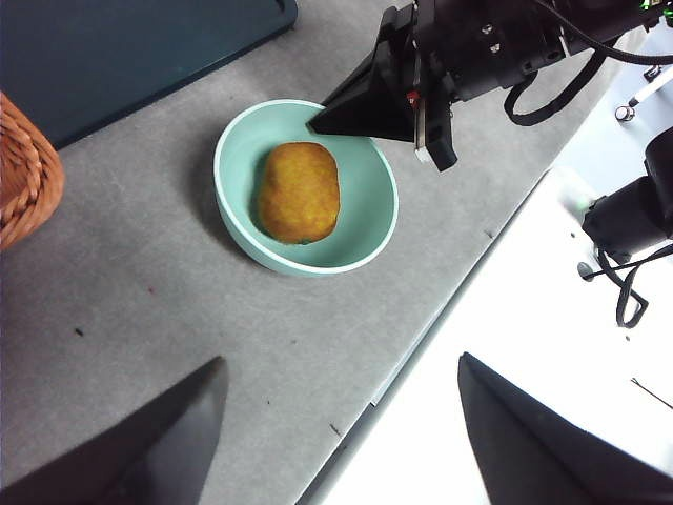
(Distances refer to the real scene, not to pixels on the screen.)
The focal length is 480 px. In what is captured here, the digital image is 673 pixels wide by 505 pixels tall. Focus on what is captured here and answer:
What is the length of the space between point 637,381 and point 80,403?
1.437 ft

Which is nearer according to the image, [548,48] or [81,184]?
[548,48]

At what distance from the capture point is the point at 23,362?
9.71 inches

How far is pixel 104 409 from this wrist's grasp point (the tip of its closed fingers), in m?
0.190

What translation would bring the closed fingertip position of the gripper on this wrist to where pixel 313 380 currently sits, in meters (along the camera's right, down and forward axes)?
(-0.021, 0.052, 0.184)

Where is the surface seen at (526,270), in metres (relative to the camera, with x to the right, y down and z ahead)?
(0.160, 0.016, 0.422)

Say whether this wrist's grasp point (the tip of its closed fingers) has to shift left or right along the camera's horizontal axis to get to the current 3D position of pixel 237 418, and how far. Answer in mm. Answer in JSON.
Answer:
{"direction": "left", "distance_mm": 64}

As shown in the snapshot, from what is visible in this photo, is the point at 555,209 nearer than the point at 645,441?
No

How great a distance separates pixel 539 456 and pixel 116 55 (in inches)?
14.12

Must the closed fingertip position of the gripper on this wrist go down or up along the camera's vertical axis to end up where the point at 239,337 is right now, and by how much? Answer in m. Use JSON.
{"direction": "down", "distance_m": 0.023}

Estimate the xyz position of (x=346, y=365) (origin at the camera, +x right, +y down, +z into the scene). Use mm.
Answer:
(1, 75, 320)

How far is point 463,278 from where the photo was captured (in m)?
0.391

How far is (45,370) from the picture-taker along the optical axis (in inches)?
9.82

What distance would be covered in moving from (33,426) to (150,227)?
0.124 m

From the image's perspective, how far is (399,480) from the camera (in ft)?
1.000

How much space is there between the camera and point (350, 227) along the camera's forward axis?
33.4 cm

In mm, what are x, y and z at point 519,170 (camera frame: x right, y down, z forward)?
(173, -81, 471)

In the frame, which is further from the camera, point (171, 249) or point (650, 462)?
point (650, 462)

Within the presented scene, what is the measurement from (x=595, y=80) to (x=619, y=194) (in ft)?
0.738

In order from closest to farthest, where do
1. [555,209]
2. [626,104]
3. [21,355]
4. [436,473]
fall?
[21,355] → [436,473] → [555,209] → [626,104]

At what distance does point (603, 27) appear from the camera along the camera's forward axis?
0.241 meters

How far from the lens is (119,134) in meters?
0.315

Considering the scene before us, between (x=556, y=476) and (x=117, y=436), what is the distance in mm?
73

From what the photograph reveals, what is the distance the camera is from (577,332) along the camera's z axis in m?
0.419

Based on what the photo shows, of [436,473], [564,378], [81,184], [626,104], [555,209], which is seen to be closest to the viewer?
[81,184]

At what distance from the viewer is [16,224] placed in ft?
0.699

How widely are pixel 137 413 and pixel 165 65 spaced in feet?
1.035
